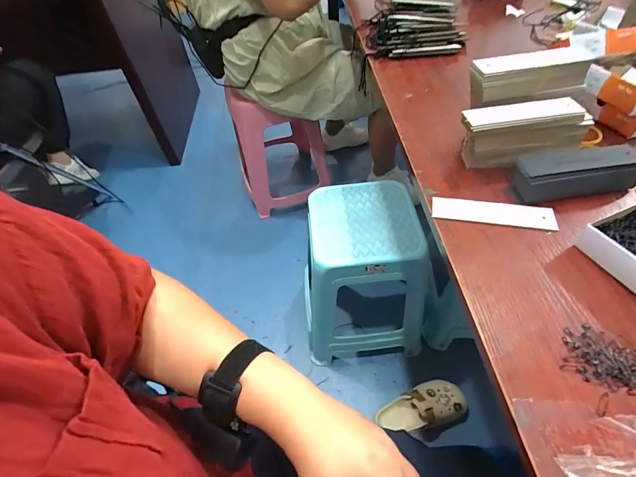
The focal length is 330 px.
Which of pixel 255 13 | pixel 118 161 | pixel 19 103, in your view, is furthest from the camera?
pixel 118 161

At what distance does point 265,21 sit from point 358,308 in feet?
2.93

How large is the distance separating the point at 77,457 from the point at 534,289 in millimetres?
356

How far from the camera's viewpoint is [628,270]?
296 mm

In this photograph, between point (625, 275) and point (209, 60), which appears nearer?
point (625, 275)

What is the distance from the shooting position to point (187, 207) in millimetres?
1627

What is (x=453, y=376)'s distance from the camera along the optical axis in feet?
3.21

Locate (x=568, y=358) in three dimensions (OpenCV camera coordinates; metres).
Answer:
(0.201, 0.097, 0.266)

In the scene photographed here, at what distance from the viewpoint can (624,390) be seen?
24.9 centimetres

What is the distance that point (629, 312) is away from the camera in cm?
29.0

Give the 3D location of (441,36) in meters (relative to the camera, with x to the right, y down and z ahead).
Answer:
(0.236, -0.387, 0.637)

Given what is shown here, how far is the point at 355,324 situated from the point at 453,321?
306 millimetres

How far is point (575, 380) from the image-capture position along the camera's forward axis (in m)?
0.26

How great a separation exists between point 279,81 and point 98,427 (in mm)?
959

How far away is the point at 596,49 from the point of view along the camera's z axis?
43.7 centimetres

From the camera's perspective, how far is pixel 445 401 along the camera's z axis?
85.9 centimetres

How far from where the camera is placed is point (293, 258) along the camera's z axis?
1.28 metres

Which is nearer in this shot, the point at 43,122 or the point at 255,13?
the point at 255,13

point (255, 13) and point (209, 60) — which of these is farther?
point (209, 60)

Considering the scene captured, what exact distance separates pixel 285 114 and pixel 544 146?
0.82 metres

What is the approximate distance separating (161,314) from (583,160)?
0.47m

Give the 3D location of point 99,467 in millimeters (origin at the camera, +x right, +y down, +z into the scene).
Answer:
(-113, 118, 172)

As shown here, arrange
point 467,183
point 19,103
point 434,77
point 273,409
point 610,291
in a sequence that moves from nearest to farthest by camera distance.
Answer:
point 273,409, point 610,291, point 467,183, point 434,77, point 19,103
